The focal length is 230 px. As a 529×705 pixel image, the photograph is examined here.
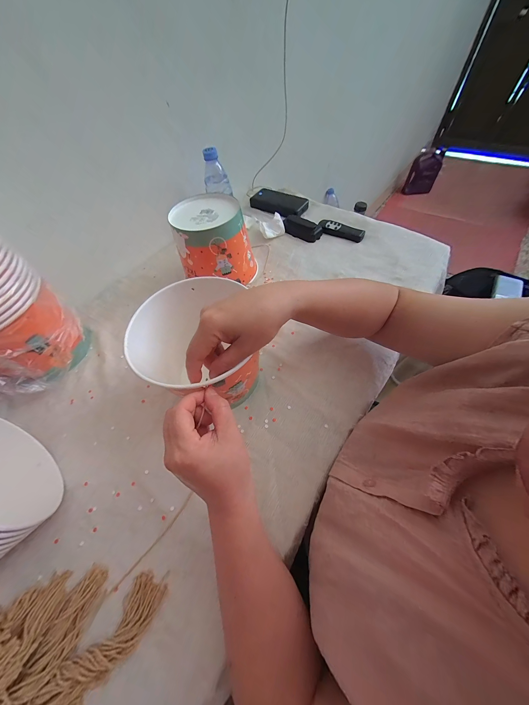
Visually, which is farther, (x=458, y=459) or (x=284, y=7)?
(x=284, y=7)

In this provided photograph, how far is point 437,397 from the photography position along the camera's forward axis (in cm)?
24.5

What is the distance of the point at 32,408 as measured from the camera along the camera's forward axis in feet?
1.272

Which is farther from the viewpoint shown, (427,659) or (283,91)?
(283,91)

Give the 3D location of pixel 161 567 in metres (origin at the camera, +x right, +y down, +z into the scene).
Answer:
(-0.116, 0.243, 0.260)

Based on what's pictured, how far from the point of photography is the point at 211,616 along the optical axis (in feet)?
0.801

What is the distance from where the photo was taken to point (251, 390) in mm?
370

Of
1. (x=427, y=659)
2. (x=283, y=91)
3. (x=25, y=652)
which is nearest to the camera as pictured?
(x=427, y=659)

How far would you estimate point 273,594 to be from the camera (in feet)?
0.679

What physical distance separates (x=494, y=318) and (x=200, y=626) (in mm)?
445

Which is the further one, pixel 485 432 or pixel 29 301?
pixel 29 301

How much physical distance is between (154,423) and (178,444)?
0.592 ft

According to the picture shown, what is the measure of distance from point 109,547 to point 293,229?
0.673m

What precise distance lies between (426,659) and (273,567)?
4.94 inches

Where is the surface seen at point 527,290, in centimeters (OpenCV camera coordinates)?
(63.6, -14.9, 55.7)

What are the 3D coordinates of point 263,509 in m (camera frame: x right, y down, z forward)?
(-0.001, 0.195, 0.286)

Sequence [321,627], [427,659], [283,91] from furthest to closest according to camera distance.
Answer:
[283,91] → [321,627] → [427,659]

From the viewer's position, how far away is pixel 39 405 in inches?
15.26

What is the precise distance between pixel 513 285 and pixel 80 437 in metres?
0.933

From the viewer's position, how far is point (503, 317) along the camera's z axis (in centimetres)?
23.8

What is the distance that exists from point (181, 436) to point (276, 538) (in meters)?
0.187

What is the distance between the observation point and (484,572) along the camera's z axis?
0.149m

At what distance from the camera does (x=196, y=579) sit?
10.09 inches
